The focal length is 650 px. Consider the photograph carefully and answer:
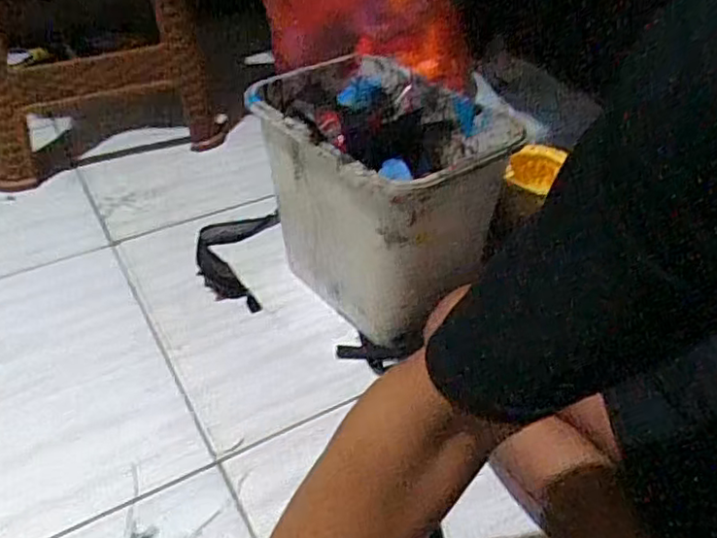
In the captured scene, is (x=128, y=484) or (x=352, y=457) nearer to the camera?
(x=352, y=457)

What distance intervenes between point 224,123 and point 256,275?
0.394 metres

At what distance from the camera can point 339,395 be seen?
27.09 inches

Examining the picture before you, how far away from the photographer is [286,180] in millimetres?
727

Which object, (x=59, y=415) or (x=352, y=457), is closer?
(x=352, y=457)

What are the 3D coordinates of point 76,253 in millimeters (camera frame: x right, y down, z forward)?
(-372, -20, 859)

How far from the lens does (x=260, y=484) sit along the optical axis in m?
0.611

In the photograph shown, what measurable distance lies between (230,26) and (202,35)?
0.064 metres

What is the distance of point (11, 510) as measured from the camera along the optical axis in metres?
0.584

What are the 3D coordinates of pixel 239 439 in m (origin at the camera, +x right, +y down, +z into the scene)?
(-0.118, 0.169, 0.647)

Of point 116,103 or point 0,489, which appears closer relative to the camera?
point 0,489

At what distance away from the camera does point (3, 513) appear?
22.90 inches

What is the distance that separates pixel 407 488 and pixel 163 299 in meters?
0.508

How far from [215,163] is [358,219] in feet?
1.479

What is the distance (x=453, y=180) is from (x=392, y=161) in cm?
9.0

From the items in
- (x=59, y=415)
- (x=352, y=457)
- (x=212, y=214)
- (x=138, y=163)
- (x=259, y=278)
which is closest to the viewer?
(x=352, y=457)

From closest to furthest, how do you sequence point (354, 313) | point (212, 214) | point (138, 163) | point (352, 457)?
point (352, 457) → point (354, 313) → point (212, 214) → point (138, 163)

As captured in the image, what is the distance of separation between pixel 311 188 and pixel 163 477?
1.058 ft

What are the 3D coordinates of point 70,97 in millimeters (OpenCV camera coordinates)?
(-426, -253, 964)

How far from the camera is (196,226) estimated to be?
88.4 centimetres

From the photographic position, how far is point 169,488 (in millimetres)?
604

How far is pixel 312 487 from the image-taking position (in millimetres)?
381

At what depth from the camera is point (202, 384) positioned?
69.8cm
